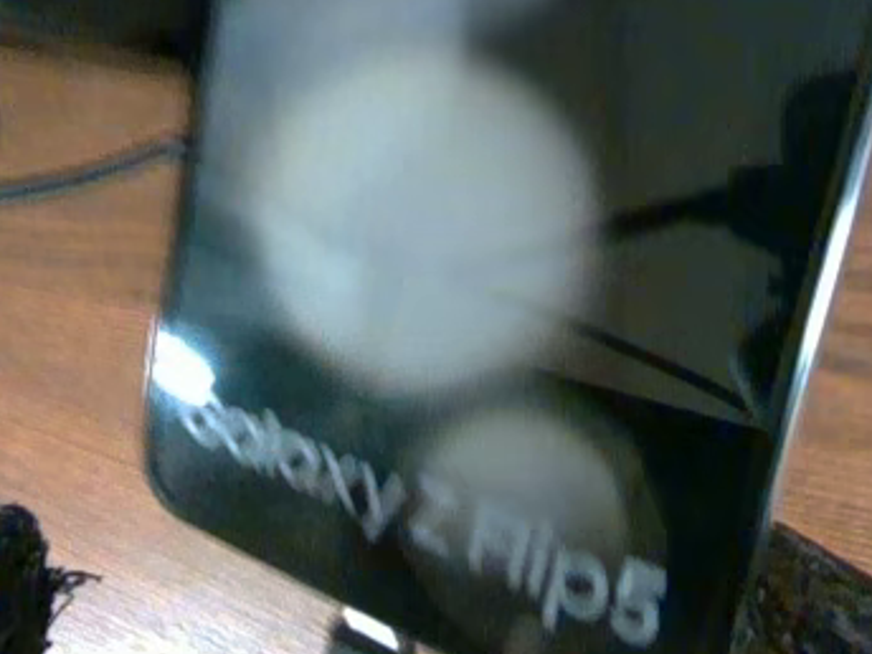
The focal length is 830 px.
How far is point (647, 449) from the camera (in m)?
0.073
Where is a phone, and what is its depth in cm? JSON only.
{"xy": [546, 64], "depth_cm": 7.4}
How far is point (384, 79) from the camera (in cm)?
8.2
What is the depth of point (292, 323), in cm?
9.0
